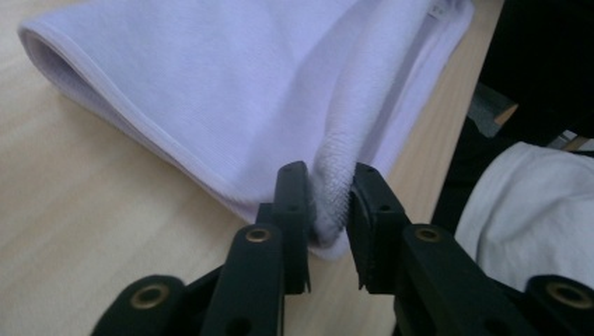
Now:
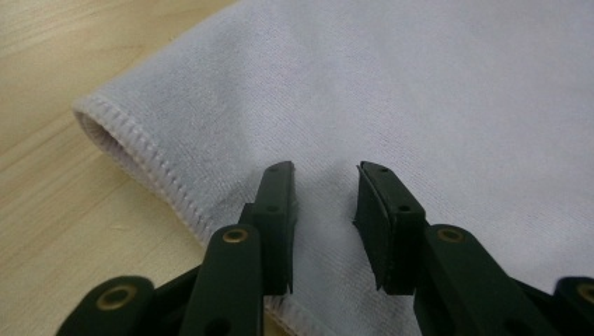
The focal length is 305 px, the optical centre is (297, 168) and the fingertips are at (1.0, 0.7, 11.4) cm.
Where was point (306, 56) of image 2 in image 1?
[209, 16]
